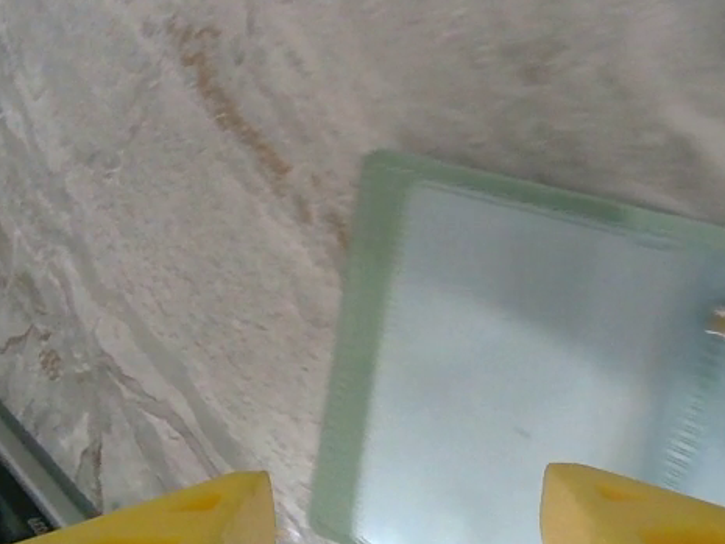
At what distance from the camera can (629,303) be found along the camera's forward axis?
118mm

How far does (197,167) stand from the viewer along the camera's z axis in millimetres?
202

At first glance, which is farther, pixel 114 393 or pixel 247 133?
pixel 114 393

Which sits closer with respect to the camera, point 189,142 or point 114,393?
point 189,142

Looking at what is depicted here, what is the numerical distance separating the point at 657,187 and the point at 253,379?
13.6cm

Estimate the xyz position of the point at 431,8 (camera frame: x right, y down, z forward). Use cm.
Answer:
(1.6, -6.0, 13.7)

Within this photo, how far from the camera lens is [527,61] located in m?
0.124

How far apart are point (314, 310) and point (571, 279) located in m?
0.078

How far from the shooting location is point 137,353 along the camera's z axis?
245mm

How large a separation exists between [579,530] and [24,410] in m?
0.328

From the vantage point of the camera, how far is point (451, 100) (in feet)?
0.451

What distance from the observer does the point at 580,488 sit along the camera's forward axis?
0.260 feet

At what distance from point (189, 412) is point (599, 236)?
165 mm

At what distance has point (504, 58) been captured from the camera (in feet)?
0.418

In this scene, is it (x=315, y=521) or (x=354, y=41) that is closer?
(x=354, y=41)

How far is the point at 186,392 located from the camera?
22.7cm

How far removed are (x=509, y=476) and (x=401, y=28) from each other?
10.9cm

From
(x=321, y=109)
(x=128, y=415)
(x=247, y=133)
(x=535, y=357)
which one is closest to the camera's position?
(x=535, y=357)

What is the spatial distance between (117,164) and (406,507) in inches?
6.35

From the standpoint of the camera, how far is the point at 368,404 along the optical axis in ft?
0.554

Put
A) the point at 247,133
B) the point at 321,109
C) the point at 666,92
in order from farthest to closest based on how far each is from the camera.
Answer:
1. the point at 247,133
2. the point at 321,109
3. the point at 666,92

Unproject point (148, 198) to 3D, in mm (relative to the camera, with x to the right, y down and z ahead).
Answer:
(-76, -26, 223)

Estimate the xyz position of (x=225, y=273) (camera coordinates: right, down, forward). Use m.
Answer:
(-0.044, 0.000, 0.201)
